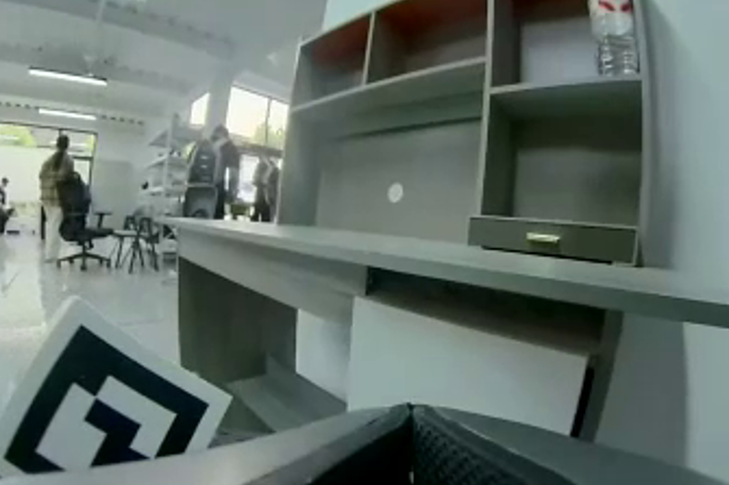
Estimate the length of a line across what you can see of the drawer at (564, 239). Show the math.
Physical size ≈ 22.1 cm
Edge pixels: (472, 233), (637, 245)
Size in pixels = √((637 − 472)² + (245 − 233)²) = 165 px
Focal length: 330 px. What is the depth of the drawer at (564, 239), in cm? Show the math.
Distance = focal length × physical size / size in pixels = 330 × 22.1 / 165 = 44.2 cm
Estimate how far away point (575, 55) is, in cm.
52.5
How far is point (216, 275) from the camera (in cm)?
70.1
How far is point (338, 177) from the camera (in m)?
0.902
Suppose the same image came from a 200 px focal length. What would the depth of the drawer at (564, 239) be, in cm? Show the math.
Distance = focal length × physical size / size in pixels = 200 × 22.1 / 165 = 26.8 cm
